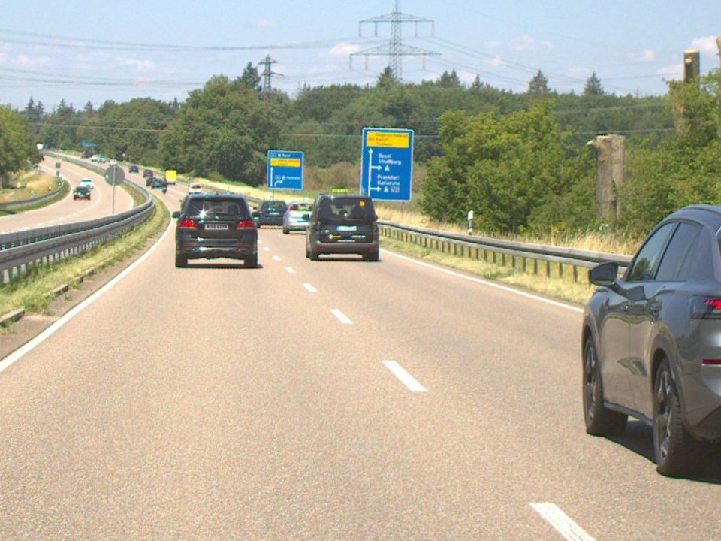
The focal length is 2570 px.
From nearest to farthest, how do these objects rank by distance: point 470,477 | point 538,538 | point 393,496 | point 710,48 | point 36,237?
point 538,538, point 393,496, point 470,477, point 36,237, point 710,48

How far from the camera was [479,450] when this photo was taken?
1597 centimetres

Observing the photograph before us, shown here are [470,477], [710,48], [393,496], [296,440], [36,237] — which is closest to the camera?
[393,496]

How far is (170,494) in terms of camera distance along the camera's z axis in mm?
13407

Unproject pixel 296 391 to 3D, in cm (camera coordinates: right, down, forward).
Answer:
(-52, 97, 2071)

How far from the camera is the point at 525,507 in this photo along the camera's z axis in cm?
1295

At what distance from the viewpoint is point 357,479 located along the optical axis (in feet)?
46.6

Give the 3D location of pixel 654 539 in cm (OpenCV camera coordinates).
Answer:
(133, 121, 1178)

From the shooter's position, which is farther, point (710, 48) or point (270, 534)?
point (710, 48)

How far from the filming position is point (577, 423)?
1810 centimetres

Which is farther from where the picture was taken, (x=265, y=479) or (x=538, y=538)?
(x=265, y=479)

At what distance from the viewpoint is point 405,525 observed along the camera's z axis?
12.3m

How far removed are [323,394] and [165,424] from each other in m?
2.82

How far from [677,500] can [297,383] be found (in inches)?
341

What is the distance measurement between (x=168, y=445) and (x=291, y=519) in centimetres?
383

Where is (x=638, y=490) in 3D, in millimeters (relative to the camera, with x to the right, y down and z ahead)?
(1484, 1166, 13851)

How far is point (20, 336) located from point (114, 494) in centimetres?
1515

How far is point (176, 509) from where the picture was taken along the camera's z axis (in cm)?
1273

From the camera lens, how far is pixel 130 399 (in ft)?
65.3

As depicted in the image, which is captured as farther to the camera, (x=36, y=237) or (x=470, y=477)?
(x=36, y=237)

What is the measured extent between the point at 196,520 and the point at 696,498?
2.80m

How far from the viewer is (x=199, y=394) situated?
66.0 ft

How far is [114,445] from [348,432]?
1726mm
